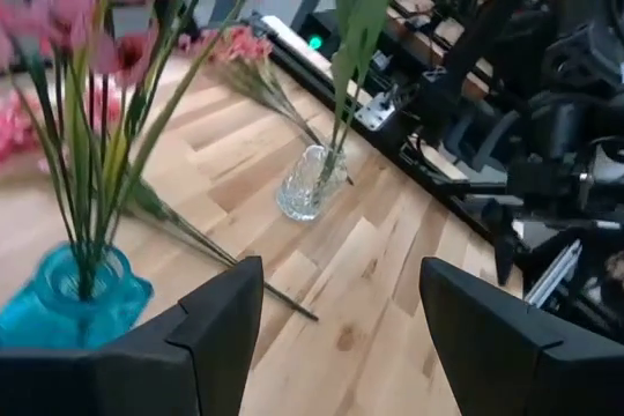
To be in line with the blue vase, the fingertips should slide 0.158 meters left.
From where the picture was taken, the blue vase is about 0.206 meters away.
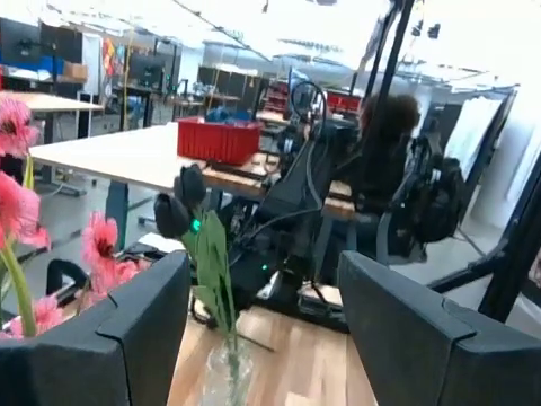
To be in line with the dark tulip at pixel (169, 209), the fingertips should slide 0.076 meters left.
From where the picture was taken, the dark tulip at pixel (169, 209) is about 0.359 meters away.
